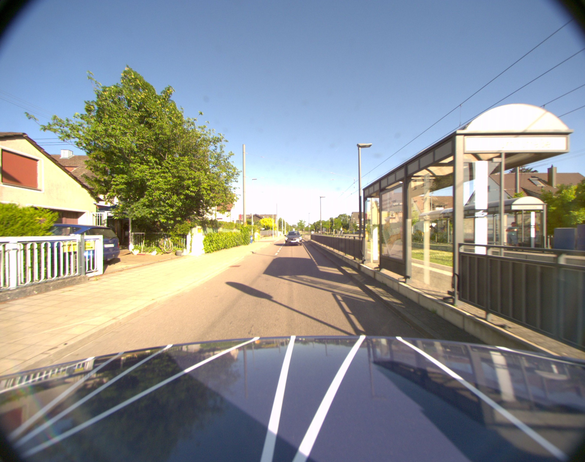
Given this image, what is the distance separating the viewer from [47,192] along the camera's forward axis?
30.4 feet

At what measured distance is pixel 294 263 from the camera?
10541 millimetres

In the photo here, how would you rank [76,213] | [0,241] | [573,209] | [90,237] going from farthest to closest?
[573,209] → [76,213] → [90,237] → [0,241]

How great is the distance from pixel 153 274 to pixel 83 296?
8.37 feet

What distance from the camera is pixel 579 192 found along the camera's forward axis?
66.3 ft

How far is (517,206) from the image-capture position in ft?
36.8

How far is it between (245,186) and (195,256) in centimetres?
1217

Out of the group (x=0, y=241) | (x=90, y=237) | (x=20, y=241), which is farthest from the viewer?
(x=90, y=237)

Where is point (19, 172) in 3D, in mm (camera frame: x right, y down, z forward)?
(-11064, -2442, 8293)

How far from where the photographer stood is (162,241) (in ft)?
37.8

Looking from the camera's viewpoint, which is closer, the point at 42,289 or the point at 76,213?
the point at 42,289

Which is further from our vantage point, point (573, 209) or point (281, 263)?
point (573, 209)

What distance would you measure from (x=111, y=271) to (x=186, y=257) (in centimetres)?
400

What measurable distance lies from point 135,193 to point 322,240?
13003 millimetres

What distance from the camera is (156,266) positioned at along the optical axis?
344 inches

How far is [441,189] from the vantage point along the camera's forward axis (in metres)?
5.70

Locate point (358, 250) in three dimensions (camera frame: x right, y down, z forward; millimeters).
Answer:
(2463, 671, 7773)

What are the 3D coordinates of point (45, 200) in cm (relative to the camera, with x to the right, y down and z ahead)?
(-1105, -146, 913)

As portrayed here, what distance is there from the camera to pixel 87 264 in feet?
19.3

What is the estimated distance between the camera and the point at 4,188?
306 inches

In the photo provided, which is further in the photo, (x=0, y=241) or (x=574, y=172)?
(x=574, y=172)

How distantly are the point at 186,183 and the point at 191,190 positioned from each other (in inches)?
22.7

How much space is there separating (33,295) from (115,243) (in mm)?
4072
